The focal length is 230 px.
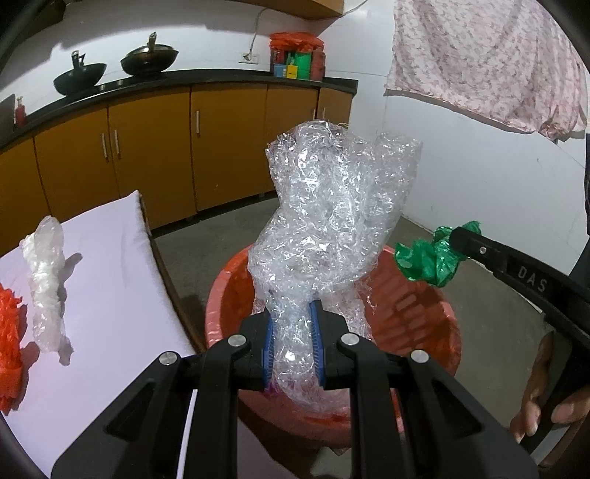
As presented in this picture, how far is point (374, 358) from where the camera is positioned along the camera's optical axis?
6.2 cm

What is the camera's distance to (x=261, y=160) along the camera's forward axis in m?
1.24

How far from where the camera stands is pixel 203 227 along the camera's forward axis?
1.14m

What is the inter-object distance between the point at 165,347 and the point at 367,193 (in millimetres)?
185

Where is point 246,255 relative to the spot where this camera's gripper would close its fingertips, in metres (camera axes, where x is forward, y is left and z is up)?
(0.140, 0.058, 0.016)

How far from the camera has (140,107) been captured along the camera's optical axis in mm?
657

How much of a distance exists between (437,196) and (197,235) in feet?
4.71

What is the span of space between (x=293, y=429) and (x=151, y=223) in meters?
1.14

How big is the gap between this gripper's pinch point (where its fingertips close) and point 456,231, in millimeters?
132

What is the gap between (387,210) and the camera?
0.352ft

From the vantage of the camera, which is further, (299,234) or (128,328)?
(128,328)

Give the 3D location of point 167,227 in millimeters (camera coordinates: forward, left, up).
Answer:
(1116, 697, 69)

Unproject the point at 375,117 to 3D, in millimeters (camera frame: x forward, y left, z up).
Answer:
(1346, -562, 848)

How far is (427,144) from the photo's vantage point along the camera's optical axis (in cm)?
114.7

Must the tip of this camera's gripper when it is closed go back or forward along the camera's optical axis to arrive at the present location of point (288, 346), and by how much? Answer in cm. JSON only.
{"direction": "back", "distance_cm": 3.8}

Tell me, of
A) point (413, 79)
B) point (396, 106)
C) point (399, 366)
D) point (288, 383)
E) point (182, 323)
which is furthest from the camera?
point (396, 106)

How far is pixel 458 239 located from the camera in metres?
0.14

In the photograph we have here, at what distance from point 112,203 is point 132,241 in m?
0.18

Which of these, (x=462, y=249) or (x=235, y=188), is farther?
(x=235, y=188)

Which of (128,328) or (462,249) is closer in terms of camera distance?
(462,249)

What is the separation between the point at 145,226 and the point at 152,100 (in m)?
0.78

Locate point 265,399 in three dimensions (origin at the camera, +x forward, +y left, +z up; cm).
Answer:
(13.7, 2.2, -11.9)

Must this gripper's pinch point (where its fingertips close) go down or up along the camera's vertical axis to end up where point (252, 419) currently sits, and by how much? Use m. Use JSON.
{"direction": "down", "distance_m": 0.095}

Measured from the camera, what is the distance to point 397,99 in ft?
3.83

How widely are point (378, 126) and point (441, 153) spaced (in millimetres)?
480

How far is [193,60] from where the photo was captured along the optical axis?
104.3 centimetres

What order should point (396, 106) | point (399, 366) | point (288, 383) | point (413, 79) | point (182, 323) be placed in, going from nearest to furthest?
point (399, 366) → point (288, 383) → point (182, 323) → point (413, 79) → point (396, 106)
